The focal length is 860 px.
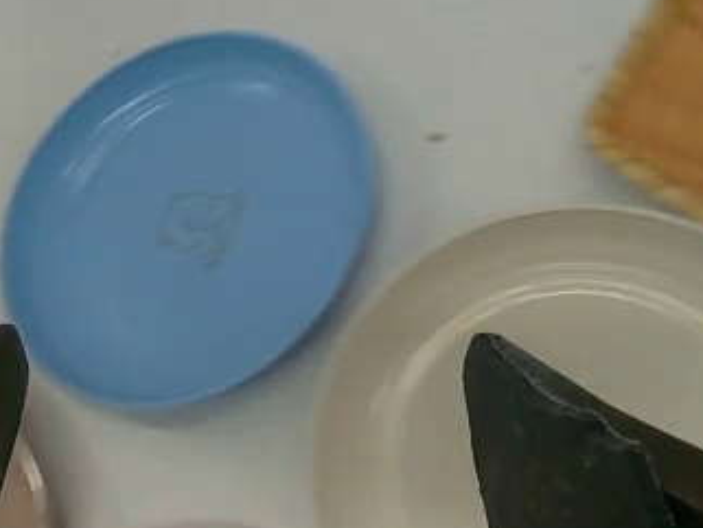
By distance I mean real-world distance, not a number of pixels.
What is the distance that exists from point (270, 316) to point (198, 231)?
2.58 inches

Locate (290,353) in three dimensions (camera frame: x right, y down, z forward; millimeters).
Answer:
(-28, 40, 387)

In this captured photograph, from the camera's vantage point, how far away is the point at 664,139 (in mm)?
344

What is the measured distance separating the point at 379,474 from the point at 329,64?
0.691 ft

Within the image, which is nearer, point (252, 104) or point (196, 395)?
point (196, 395)

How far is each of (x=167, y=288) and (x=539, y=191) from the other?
7.13 inches

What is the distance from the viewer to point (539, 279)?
366 mm

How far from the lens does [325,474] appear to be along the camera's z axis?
1.141 feet

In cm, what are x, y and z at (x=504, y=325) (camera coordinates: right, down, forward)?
(6.3, 2.5, 36.2)

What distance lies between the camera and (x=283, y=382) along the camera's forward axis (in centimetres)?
38.3

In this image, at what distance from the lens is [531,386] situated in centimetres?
11.8

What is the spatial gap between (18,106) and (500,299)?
31.7 cm

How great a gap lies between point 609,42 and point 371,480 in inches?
8.79

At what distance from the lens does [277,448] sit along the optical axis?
1.219ft

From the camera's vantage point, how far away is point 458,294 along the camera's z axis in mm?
372

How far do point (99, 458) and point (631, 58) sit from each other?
0.958ft

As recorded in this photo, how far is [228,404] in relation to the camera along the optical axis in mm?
386

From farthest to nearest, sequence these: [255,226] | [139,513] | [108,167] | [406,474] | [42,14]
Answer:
[42,14] > [108,167] > [255,226] > [139,513] > [406,474]

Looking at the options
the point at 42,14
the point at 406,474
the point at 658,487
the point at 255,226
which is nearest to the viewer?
the point at 658,487

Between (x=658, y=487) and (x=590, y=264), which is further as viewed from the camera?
(x=590, y=264)

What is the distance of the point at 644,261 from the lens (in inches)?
13.94

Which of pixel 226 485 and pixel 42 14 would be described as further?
pixel 42 14

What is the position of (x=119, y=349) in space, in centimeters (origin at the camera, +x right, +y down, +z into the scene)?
(-11.3, 4.1, 40.8)
